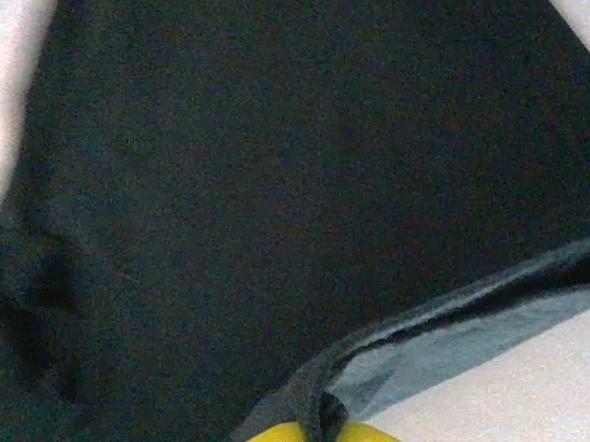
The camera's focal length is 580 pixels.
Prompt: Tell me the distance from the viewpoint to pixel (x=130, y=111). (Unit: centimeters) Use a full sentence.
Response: The camera is separated from pixel (x=130, y=111) by 36 centimeters.

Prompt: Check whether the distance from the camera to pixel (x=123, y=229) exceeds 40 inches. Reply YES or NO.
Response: NO.

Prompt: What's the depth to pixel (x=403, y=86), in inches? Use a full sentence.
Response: The depth of pixel (x=403, y=86) is 9 inches.

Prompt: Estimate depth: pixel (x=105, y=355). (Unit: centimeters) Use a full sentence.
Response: Pixel (x=105, y=355) sits 41 centimeters from the camera.

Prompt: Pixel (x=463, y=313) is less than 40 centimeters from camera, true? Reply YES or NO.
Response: YES.

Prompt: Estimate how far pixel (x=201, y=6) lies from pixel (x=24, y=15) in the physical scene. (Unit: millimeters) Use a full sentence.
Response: Between pixel (x=24, y=15) and pixel (x=201, y=6), the distance is 191 millimeters.

